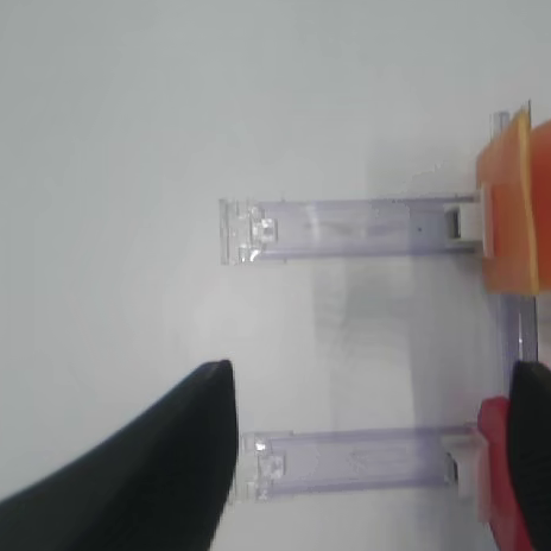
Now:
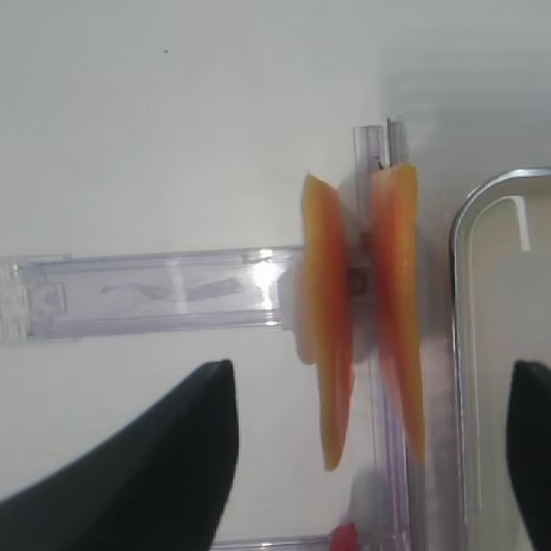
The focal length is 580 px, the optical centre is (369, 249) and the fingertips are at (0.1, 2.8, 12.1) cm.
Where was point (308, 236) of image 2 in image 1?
[519, 151]
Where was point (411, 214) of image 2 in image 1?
out of view
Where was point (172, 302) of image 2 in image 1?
[354, 237]
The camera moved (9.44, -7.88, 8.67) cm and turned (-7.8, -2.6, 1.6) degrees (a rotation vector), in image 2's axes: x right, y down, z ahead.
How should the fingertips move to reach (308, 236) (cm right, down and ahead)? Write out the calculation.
In image 1: (519, 151)
Lens distortion: small
Corrected for the turn = (519, 151) rotated by (7.8, 2.6, -1.6) degrees = (549, 61)
Parallax in x = 549 - 308 = 241 px
Pixels from centre = 549 - 369 = 180 px
Depth = (focal length · move right - pixels from centre · move ahead) / parallax = (580 · 9.44 - 180 · 8.67) / 241 = (5475.2 - 1560.6) / 241 = 3914.6 / 241 = 16.2 cm
Right of the camera = (x - centre x) · depth / focal length = (308 - 369) · 16.2 / 580 = -1.7 cm
Down from the camera = (y - centre y) · depth / focal length = (236 - 249) · 16.2 / 580 = -0.4 cm
Offset = (right, down, depth) - fingertips = (-1.7, -0.4, 16.2) - (0.1, 2.8, 12.1) = (-1.8, -3.2, 4.1) cm
Between the fingers? no
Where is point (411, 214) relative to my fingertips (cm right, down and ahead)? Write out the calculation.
In image 1: out of view, so can't triangulate
Depth by eye ≈ 15.8 cm
Right of the camera = (x - centre x) · depth / focal length = (411 - 369) · 15.8 / 580 = 1.1 cm
Down from the camera = (y - centre y) · depth / focal length = (214 - 249) · 15.8 / 580 = -1.0 cm
Offset = (right, down, depth) - fingertips = (1.1, -1.0, 15.8) - (0.1, 2.8, 12.1) = (1.0, -3.8, 3.7) cm
Between the fingers? no
